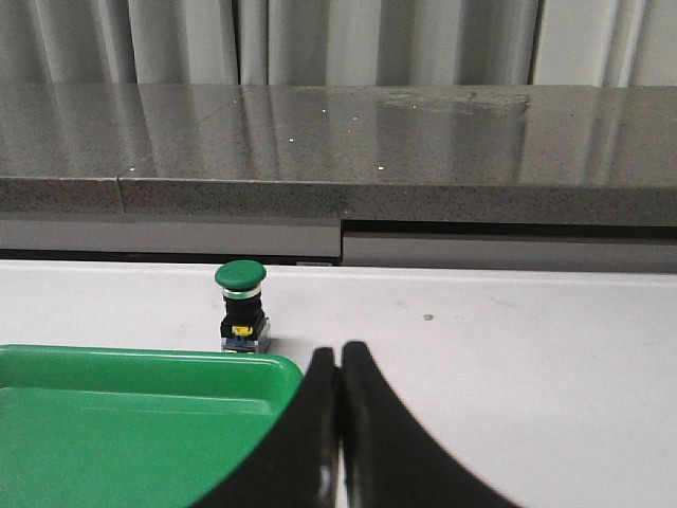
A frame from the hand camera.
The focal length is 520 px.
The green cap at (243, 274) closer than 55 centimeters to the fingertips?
yes

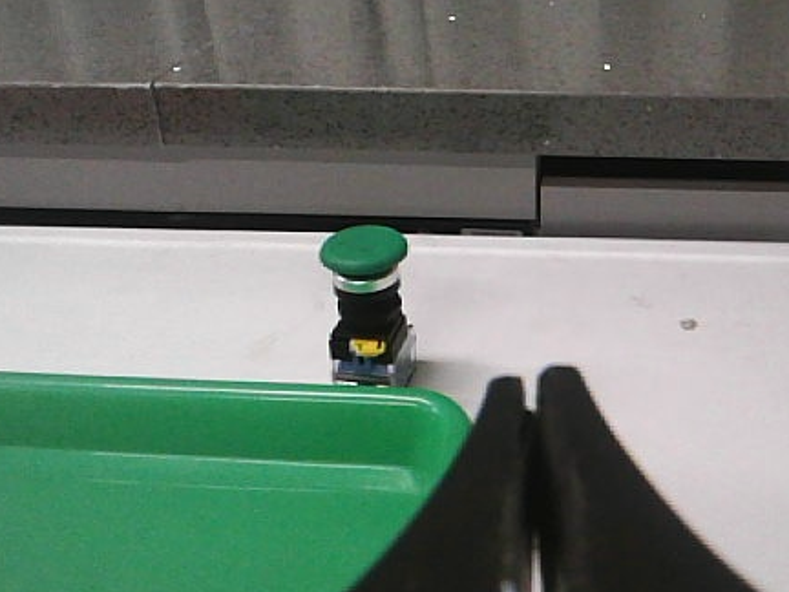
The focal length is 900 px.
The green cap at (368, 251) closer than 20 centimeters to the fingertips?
no

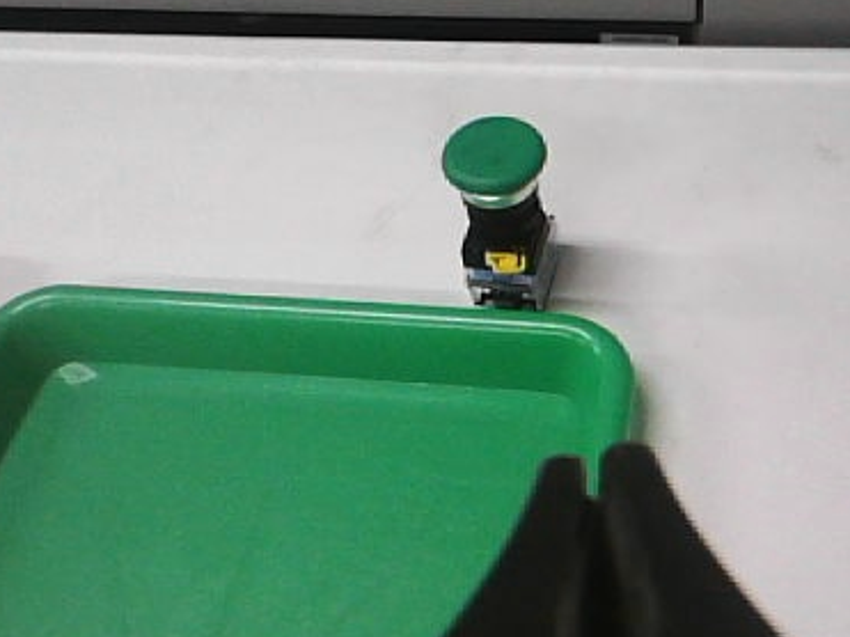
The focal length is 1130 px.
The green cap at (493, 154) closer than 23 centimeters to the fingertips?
no

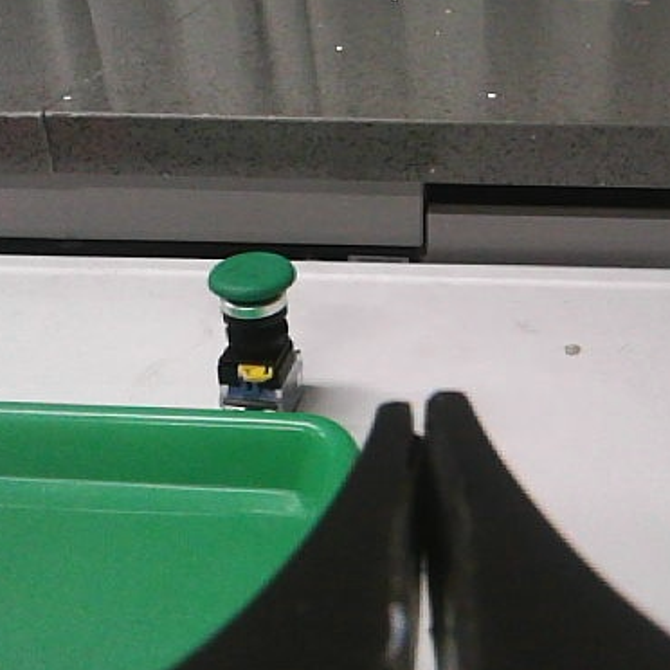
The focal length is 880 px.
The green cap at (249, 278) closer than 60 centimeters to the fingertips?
yes

